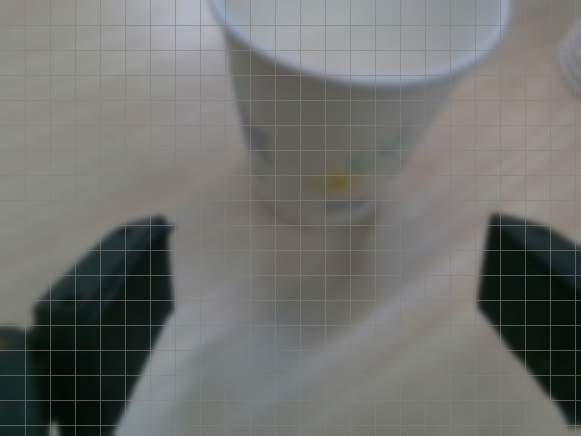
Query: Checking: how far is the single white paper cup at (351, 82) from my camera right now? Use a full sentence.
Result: From the lens, the single white paper cup at (351, 82) is about 9.1 centimetres away.
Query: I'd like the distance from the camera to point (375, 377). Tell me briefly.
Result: The z-distance from the camera to point (375, 377) is 13.6 centimetres.
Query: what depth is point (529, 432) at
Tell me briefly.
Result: Looking through the camera, point (529, 432) is about 13.2 centimetres away.
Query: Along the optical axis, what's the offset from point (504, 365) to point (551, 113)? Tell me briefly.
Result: The extra depth of point (551, 113) over point (504, 365) is 5.8 centimetres.
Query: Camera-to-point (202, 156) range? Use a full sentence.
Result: The distance between the camera and point (202, 156) comes out to 17.1 centimetres.
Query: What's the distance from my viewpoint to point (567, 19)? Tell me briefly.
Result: The distance from the camera to point (567, 19) is 23.7 centimetres.
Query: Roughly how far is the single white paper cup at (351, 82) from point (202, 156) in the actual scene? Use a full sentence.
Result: From the single white paper cup at (351, 82) to point (202, 156) it is 9.2 centimetres.
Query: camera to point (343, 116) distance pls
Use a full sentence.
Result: The estimated depth of point (343, 116) from the camera is 10.2 centimetres.
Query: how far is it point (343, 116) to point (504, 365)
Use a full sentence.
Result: The direct distance between point (343, 116) and point (504, 365) works out to 9.8 centimetres.
